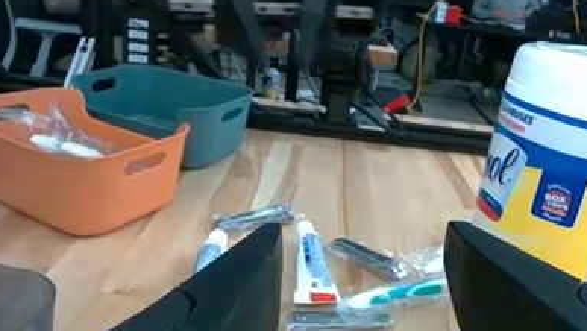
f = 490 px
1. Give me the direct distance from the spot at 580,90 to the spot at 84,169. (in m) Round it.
0.35 m
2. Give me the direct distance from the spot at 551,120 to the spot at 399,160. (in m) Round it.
0.44 m
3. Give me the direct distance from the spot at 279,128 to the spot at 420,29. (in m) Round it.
3.40 m
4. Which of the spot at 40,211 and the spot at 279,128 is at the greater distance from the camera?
the spot at 279,128
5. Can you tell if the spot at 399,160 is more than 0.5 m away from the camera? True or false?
true
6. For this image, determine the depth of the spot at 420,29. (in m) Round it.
3.84 m
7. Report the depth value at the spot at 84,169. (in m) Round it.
0.40 m
